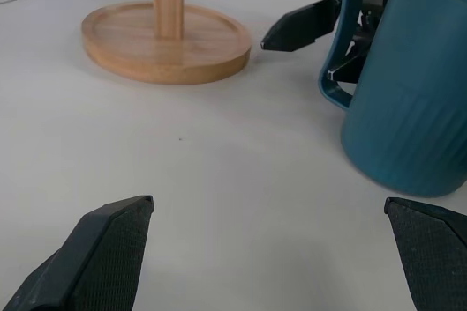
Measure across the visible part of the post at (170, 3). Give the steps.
Real size ≈ 2.1 cm
Opposite edges: (154, 3), (183, 3)
Size in the image = 183 - 154 = 29 px
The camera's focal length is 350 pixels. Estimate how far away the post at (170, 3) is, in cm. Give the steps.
Distance = focal length × real size / size in the image = 350 × 2.1 / 29 = 25.3 cm
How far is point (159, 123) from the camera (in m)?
0.204
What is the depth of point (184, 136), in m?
0.198
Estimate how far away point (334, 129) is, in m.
0.223
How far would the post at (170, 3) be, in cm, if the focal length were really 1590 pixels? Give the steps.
Distance = focal length × real size / size in the image = 1590 × 2.1 / 29 = 115.1 cm
